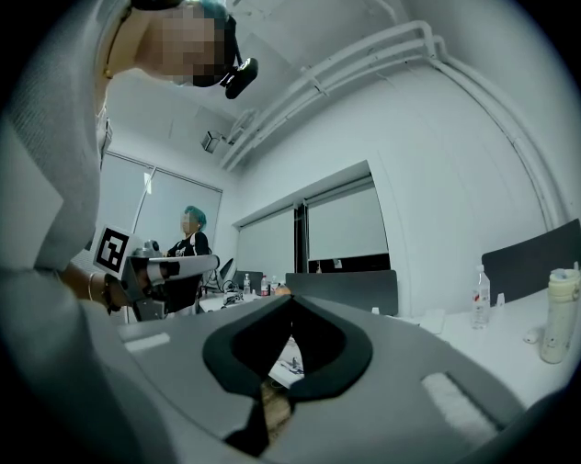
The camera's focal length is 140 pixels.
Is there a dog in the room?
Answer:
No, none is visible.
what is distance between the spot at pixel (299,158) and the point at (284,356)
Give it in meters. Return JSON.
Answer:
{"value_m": 1.57}
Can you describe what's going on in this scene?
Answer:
This is a fisheye view of a white room with pipes running along the upper wall, windows with pale coverings, and tables with dark chairs. A person leans in close on the left holding a device with a black-and-white square marker, while another person with teal head covering or hair is in the background. Bottles and other small items sit on the tables, and dark gripper jaws show at the bottom.
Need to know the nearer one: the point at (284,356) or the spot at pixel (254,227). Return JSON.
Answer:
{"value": "point at (284,356)"}
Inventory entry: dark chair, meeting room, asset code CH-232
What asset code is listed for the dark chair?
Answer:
CH-232
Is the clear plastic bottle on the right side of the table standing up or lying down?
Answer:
Standing up
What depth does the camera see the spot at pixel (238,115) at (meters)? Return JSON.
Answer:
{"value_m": 2.00}
